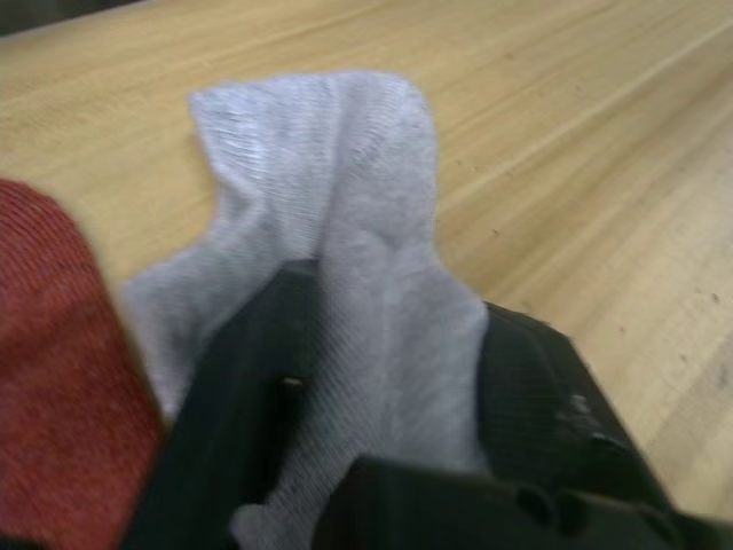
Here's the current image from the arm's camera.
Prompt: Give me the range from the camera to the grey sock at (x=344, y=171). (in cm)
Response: 10.9

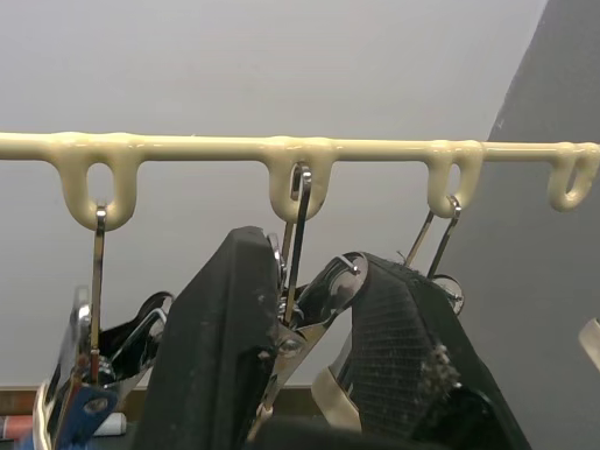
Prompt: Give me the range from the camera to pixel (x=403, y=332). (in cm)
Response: 7.7

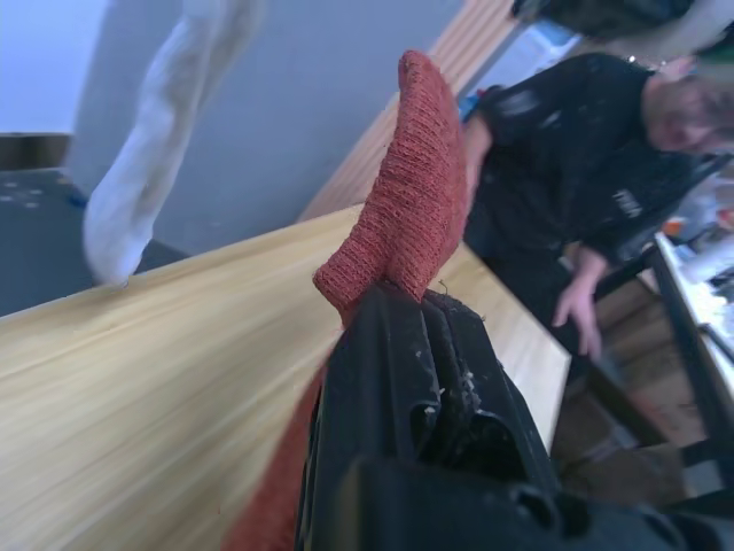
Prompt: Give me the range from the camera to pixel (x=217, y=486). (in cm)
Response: 22.2

